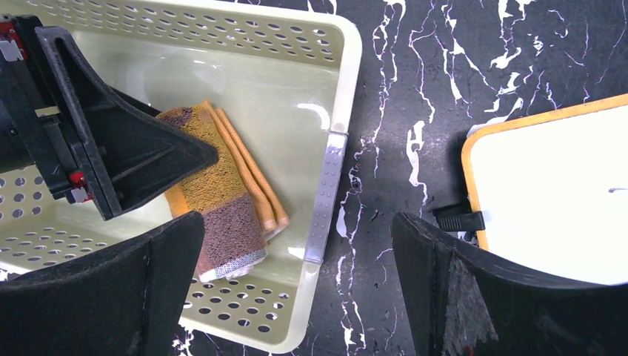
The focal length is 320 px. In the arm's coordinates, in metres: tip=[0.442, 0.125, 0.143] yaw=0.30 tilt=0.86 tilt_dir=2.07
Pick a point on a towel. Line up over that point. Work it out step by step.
Towel: at (214, 193)
Going straight down, the gripper lands at: (315, 207)
Offset right in the picture ≈ -0.081 m
Offset up in the picture ≈ 0.005 m
Picture right, in the arm's axes = (cos(yaw), sin(yaw)) = (cos(0.30), sin(0.30)) = (0.955, 0.296)
Picture up, in the arm's axes = (-sin(yaw), cos(yaw)) = (-0.296, 0.955)
Move = offset right · picture right + offset up · picture up = -0.081 · (0.955, 0.296) + 0.005 · (-0.296, 0.955) = (-0.079, -0.019) m
New position = tip + move = (0.442, 0.125) + (-0.079, -0.019) = (0.363, 0.106) m
Length of the move = √((-0.079)² + (-0.019)²) = 0.081 m
Lined up to begin with (within 0.02 m)? 0.081 ≥ 0.02, so no
